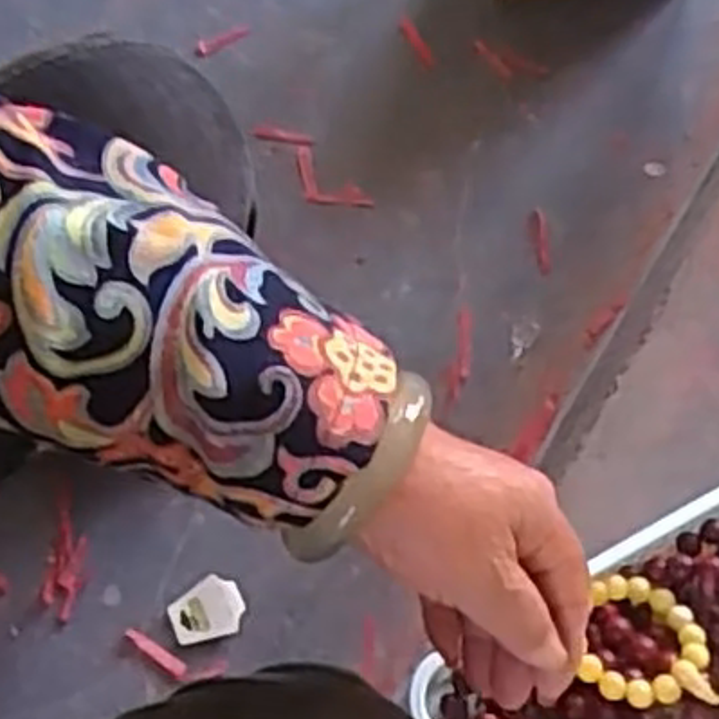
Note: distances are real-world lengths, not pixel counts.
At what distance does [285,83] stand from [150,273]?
660 mm

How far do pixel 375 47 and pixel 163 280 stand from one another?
26.94 inches

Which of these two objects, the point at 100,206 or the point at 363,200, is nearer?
the point at 100,206

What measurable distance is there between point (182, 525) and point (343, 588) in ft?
0.422

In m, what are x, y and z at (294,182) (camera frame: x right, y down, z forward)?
(-0.056, -0.152, 0.930)

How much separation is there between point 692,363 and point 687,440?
0.162 feet

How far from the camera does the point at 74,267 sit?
346 millimetres

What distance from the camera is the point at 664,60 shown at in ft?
3.276

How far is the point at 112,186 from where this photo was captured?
14.61 inches

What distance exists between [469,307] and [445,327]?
32mm

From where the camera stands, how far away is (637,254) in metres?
0.928

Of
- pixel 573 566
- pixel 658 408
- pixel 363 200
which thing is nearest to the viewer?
pixel 573 566

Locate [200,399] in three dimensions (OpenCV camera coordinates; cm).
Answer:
(-5.1, 1.3, 35.0)

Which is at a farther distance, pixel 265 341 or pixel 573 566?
pixel 573 566

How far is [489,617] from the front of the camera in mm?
390

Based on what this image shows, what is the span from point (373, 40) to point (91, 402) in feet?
2.295

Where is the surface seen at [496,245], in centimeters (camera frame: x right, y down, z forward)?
(11.5, -9.7, 93.2)

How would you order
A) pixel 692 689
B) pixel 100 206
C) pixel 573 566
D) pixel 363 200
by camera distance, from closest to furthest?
1. pixel 100 206
2. pixel 573 566
3. pixel 692 689
4. pixel 363 200

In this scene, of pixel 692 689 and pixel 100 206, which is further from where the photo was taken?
pixel 692 689

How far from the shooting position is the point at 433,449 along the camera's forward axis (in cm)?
37.7

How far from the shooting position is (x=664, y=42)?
100.4 cm

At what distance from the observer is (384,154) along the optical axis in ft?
3.075

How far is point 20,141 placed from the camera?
354 mm
